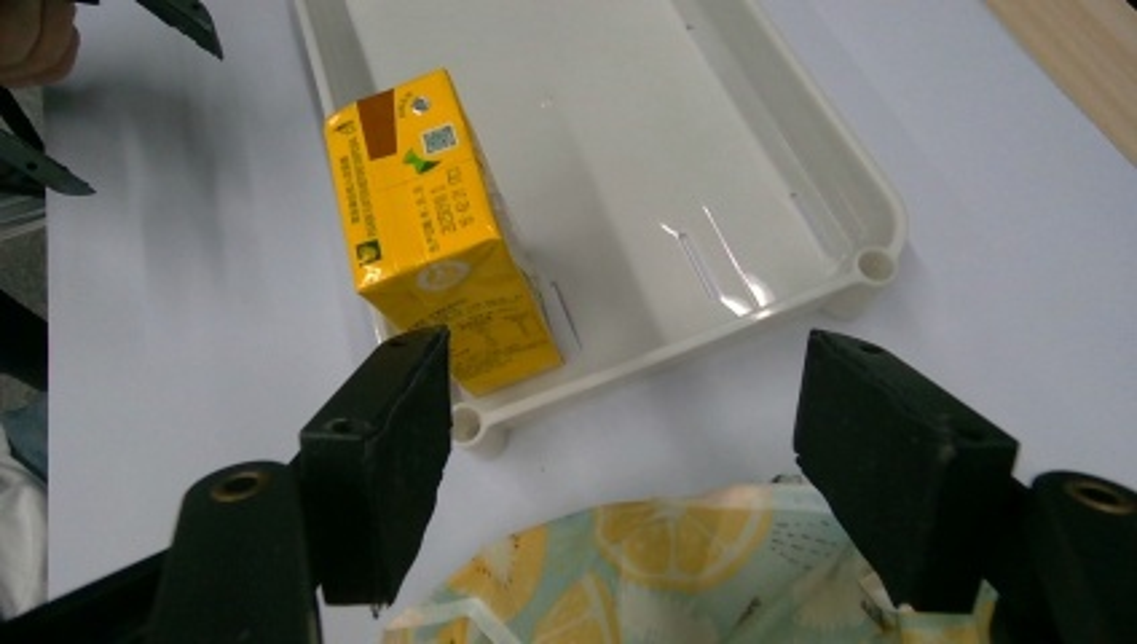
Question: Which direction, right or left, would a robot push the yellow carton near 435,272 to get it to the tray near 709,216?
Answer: Right

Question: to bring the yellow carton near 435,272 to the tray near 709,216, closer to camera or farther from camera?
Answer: Farther

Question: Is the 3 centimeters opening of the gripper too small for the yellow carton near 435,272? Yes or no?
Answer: Yes

